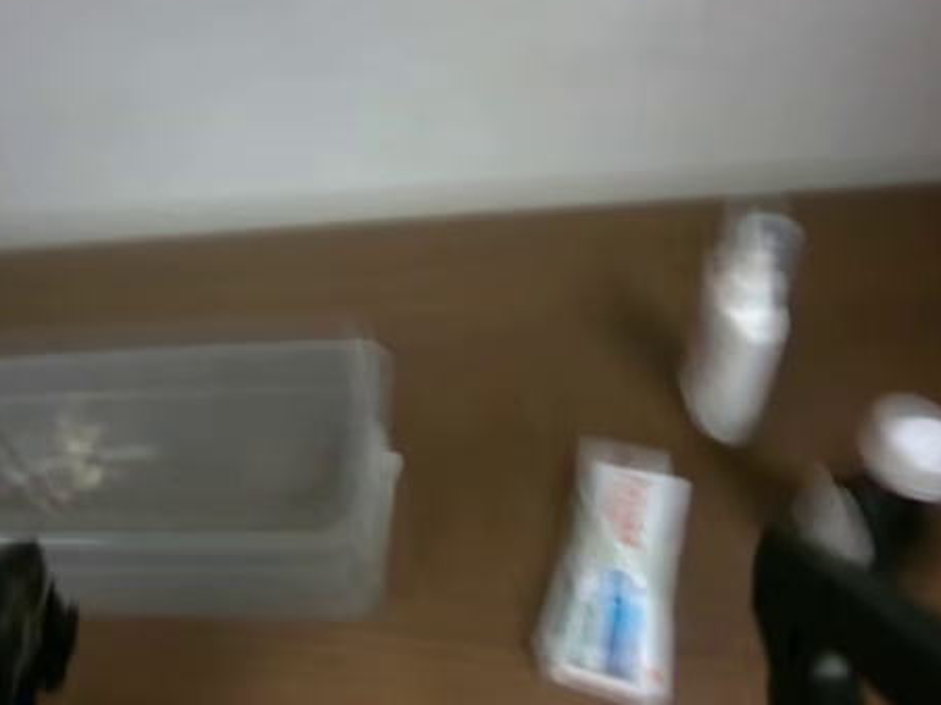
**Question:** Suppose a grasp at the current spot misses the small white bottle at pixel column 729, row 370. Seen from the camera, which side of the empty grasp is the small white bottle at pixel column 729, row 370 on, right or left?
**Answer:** right

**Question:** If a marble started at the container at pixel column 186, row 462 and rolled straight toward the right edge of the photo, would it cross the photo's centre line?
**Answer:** yes

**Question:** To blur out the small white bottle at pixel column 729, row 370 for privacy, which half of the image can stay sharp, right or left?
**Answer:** left

